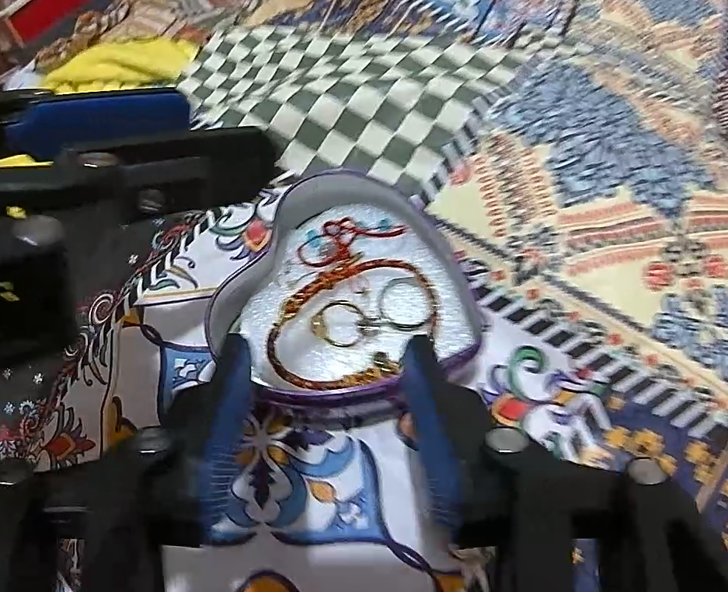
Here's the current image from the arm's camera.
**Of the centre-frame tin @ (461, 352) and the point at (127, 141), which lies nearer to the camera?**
The point at (127, 141).

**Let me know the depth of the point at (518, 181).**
21.3 cm.

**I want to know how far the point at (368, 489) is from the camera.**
17.0 cm.

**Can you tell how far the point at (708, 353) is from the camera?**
16.0 cm.

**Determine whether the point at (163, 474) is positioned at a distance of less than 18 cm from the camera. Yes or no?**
Yes.

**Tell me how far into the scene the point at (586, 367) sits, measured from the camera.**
17.8 cm.

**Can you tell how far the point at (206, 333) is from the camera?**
16.9 cm.

